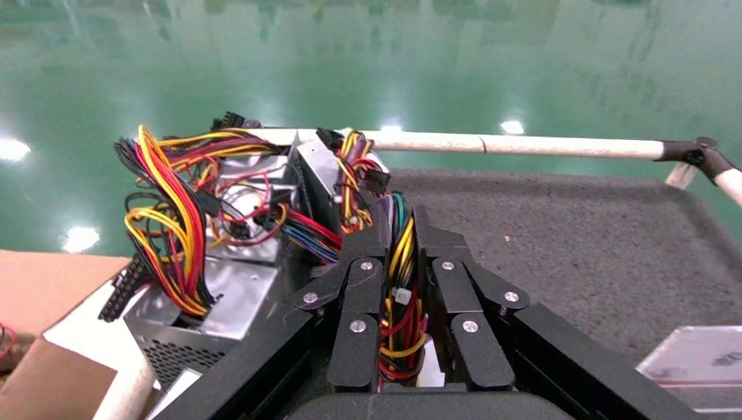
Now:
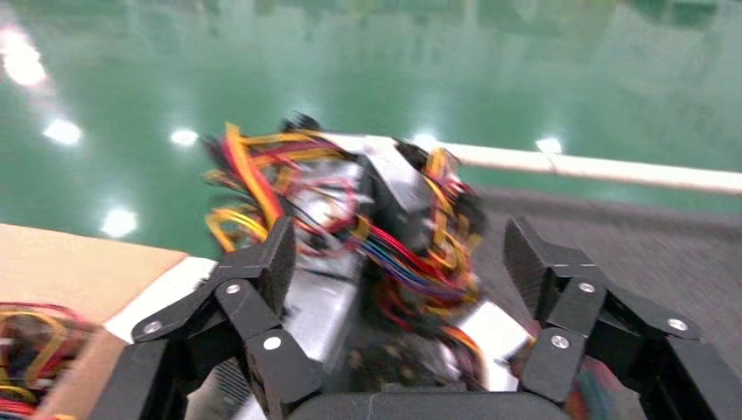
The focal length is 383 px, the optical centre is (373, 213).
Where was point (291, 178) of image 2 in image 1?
[217, 174]
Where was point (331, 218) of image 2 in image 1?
[256, 208]
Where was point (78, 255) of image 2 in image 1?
[9, 270]
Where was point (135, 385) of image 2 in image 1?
on the gripper
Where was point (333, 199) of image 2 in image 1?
[260, 190]
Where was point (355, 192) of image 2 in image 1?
[279, 181]
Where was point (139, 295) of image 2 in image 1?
[77, 302]
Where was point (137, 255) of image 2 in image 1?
[74, 265]
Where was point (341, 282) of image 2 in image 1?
[267, 267]
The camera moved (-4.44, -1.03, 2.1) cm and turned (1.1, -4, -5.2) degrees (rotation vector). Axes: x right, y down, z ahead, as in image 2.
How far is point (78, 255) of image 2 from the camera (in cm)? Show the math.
Same point in image 1: (9, 270)
Lens distortion: small
With the camera's turn undone = (9, 270) rotated by (-1.1, 4, 5.2) degrees = (52, 244)
Disparity in x = 52 - 78 = -26 px
Pixels from centre = 52 - 373 = -321 px
Depth = (focal length * move right - pixels from centre * move ahead) / disparity = (383 * (-4.44) - (-321) * 2.1) / (-26) = (-1700.52 - (-674.1)) / (-26) = -1026.42 / (-26) = 39.5 cm
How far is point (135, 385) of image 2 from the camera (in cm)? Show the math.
Same point in image 1: it moves with the camera, so can't triangulate
Depth by eye ~ 7.7 cm
